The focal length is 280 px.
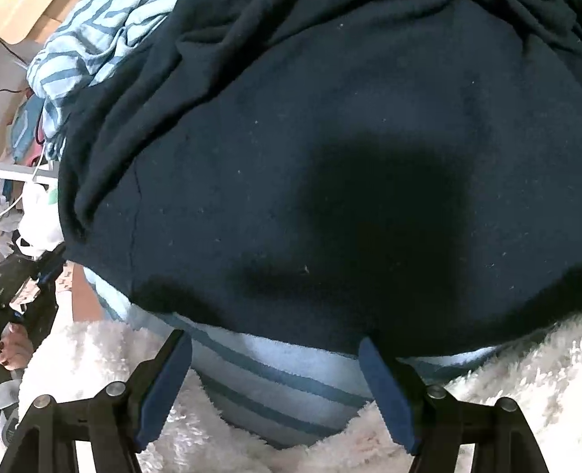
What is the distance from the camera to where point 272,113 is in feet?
0.617

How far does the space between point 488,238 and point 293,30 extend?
214 millimetres

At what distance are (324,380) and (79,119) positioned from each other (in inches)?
13.92

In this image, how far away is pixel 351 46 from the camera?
0.174 meters

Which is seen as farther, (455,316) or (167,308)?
(167,308)

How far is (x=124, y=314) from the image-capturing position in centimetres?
23.8

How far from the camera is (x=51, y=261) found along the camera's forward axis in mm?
218

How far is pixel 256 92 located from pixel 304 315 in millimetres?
167

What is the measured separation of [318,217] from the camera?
0.175 m

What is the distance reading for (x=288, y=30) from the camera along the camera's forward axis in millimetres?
188

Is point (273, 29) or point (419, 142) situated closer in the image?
point (419, 142)

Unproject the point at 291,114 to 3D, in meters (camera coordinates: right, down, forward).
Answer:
(0.001, -0.086, 0.183)

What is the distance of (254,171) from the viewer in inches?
7.45

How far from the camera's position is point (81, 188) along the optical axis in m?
0.229

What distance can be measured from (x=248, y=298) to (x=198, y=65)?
0.671 feet

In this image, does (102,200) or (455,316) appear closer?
(455,316)

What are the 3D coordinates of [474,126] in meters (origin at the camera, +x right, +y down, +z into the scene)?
(0.122, -0.075, 0.145)

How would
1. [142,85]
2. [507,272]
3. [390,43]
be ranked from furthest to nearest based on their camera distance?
[142,85], [390,43], [507,272]

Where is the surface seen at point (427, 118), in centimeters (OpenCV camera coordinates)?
(9.0, -7.9, 15.5)

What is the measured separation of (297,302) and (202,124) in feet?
0.513

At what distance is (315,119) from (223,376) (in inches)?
8.21

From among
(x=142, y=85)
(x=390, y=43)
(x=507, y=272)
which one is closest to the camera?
(x=507, y=272)

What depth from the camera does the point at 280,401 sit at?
0.610ft
